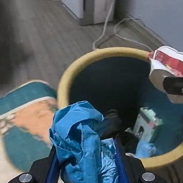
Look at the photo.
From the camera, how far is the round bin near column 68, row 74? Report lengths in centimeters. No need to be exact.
about 30 centimeters
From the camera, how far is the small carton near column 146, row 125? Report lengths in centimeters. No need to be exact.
about 42 centimeters
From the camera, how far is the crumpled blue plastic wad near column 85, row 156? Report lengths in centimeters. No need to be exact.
about 8 centimeters
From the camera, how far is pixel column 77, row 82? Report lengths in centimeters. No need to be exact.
about 32 centimeters
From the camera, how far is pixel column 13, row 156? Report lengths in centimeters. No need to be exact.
about 23 centimeters
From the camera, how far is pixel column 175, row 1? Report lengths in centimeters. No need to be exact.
about 61 centimeters
